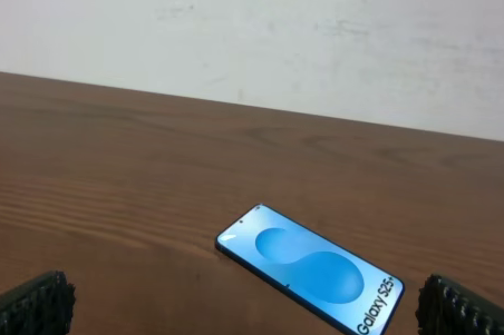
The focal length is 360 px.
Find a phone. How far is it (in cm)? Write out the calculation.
Location: (343, 288)
Opposite edges: (237, 219), (391, 319)
Apparent size = √((391 - 237)² + (319 - 219)²) = 184 px
Real size ≈ 15.6 cm
Distance from the camera = focal length × real size / apparent size = 360 × 15.6 / 184 = 30.5 cm
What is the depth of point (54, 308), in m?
0.087
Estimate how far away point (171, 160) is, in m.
0.440
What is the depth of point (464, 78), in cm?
55.9
